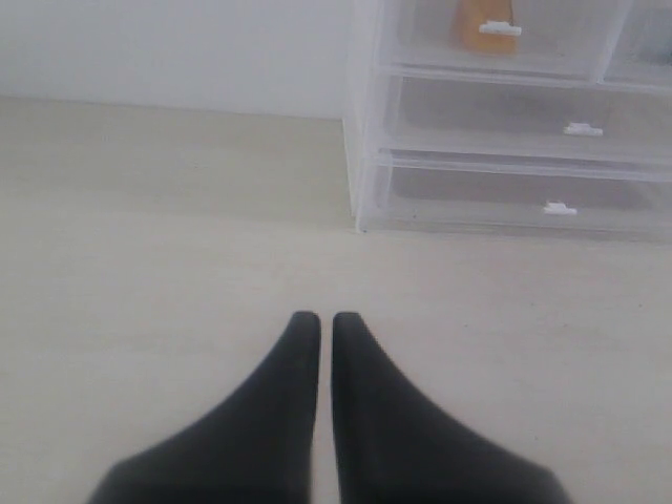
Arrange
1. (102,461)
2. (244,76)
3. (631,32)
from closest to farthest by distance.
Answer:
(102,461) < (631,32) < (244,76)

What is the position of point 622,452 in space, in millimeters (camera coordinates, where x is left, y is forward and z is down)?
(-163, 296, 127)

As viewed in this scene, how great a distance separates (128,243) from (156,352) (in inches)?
4.61

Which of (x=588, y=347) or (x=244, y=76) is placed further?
(x=244, y=76)

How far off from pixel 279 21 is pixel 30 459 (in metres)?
0.432

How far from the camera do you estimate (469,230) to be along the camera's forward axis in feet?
1.494

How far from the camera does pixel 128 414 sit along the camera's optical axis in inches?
11.42

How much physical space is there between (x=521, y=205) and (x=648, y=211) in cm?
12.2

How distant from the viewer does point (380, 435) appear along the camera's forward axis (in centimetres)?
6.6

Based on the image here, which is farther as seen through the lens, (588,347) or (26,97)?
(26,97)

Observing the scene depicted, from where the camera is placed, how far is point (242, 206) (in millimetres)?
460

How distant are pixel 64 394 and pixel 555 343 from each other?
12.36 inches

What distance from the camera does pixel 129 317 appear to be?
346mm

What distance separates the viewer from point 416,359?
1.102 ft

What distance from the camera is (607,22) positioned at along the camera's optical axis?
1.181 ft

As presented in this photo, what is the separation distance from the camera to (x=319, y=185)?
0.500 m

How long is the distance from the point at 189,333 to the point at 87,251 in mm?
121

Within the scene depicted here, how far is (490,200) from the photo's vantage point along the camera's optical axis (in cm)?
44.9

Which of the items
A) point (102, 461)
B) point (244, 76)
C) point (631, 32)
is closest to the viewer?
point (102, 461)

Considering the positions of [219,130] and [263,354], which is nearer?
[263,354]

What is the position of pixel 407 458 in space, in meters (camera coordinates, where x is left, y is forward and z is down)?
(-0.008, 0.059, 0.026)

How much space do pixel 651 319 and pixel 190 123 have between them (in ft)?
1.581

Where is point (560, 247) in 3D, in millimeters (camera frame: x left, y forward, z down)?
(-199, 457, 16)
